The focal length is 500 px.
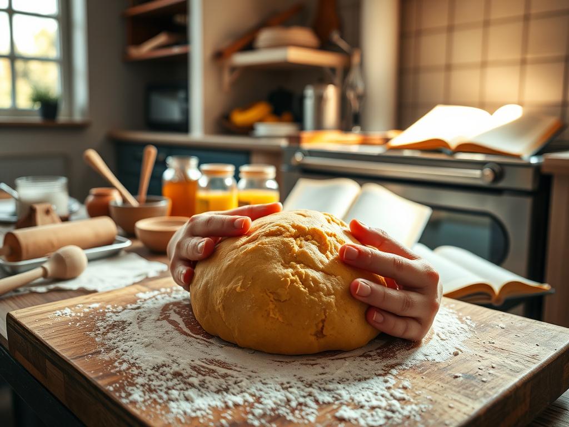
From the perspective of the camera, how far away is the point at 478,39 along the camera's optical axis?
221 cm

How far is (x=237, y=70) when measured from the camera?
2.82 metres

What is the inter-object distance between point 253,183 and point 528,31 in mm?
1593

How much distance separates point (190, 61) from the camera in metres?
2.84

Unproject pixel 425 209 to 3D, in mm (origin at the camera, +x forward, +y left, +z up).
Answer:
(1031, -291, 9)

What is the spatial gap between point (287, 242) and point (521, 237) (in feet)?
3.48

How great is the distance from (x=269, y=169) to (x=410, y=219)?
32 cm

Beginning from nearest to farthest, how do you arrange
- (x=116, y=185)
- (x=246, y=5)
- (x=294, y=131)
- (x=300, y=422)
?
1. (x=300, y=422)
2. (x=116, y=185)
3. (x=294, y=131)
4. (x=246, y=5)

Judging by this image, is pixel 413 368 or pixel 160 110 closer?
pixel 413 368

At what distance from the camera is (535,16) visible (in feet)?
6.66

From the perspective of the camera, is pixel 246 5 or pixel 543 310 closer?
pixel 543 310

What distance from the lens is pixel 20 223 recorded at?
41.6 inches

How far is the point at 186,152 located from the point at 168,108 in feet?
2.07

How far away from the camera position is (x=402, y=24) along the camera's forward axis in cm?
245

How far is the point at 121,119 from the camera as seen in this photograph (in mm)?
3533

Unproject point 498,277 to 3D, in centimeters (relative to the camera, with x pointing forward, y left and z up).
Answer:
(94, -40, -12)

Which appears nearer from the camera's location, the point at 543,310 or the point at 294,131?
the point at 543,310

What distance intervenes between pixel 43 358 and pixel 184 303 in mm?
192

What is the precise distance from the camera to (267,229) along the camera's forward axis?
2.10 ft

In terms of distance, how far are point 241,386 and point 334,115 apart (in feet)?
6.56

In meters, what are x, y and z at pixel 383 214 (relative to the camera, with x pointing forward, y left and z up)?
(1.01, -0.20, 0.00)

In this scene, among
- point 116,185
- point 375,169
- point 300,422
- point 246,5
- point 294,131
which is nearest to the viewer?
point 300,422

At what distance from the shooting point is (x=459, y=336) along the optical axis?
0.59 meters
